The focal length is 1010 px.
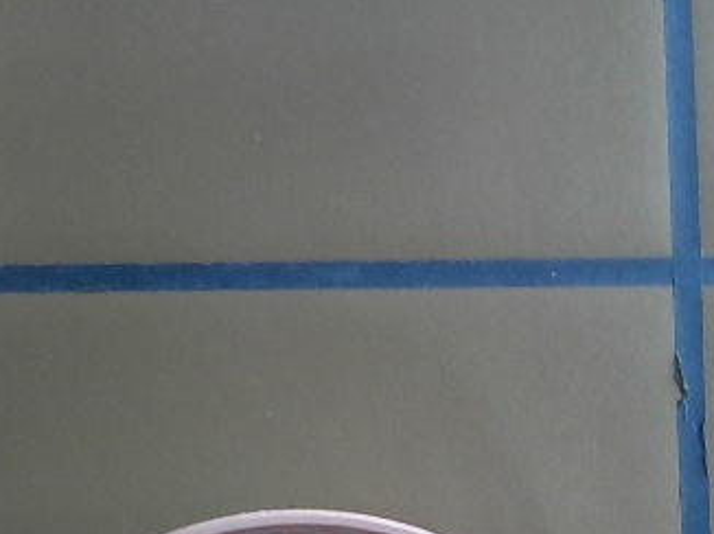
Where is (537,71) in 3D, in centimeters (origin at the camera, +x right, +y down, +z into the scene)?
(6.5, -7.1, 37.1)

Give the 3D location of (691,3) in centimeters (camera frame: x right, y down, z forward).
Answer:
(12.0, -9.6, 37.8)

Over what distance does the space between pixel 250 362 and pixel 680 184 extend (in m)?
0.166

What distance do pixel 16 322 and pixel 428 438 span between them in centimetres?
15.1

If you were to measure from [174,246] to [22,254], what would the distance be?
0.054 meters

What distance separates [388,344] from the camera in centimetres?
36.1

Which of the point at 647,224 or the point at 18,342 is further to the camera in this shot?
the point at 647,224

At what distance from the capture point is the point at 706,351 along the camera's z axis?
1.221ft

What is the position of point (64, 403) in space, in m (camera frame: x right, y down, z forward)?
(-0.103, 0.048, 0.349)

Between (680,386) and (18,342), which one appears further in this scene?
(680,386)

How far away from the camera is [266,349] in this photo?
14.04 inches

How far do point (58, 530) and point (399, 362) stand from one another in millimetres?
133

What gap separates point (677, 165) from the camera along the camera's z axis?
375mm

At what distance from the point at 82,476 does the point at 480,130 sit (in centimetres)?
18.7

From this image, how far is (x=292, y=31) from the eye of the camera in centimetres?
36.4

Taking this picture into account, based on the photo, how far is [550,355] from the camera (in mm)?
366

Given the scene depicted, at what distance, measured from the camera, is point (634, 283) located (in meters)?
0.371

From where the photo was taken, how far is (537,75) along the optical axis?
0.371 metres

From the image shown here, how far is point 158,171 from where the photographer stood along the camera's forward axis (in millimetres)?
356

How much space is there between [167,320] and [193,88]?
8.4 centimetres
